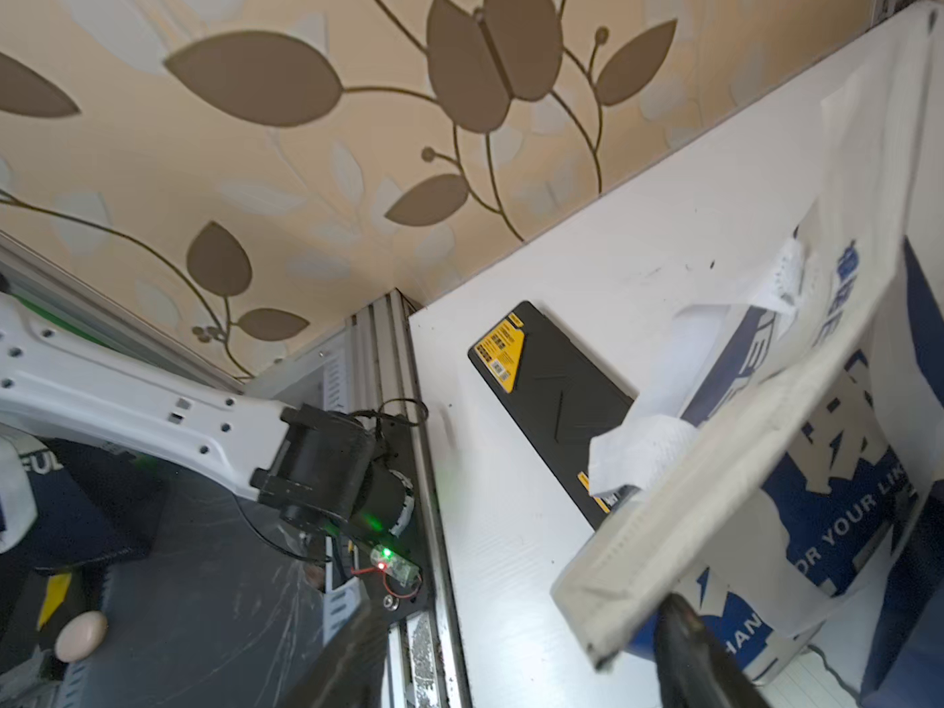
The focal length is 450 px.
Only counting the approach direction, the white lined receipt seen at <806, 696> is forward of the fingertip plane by 3.8 in.
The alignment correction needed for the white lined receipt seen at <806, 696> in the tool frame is 6.8 in to the right and 7.5 in down.
